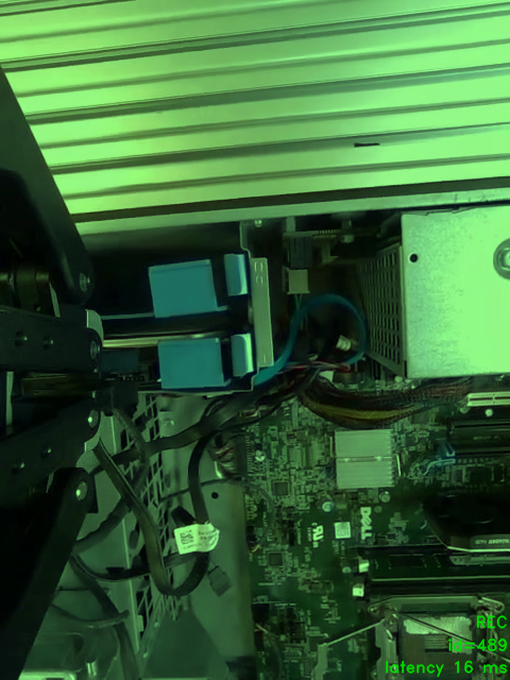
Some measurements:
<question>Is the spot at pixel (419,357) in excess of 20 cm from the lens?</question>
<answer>no</answer>
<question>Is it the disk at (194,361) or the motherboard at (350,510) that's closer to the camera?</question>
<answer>the disk</answer>
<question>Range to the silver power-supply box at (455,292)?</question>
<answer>about 15.5 cm</answer>
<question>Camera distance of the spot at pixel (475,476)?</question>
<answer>about 30.7 cm</answer>
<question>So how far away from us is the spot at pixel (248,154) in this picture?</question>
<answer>about 31.9 cm</answer>
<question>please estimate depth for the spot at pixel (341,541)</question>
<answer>about 31.9 cm</answer>
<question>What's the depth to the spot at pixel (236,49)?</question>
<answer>about 30.9 cm</answer>
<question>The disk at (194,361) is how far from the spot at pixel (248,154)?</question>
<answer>about 21.1 cm</answer>
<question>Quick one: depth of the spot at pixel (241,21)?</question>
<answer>about 30.7 cm</answer>
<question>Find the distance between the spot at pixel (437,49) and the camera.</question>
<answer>about 30.3 cm</answer>
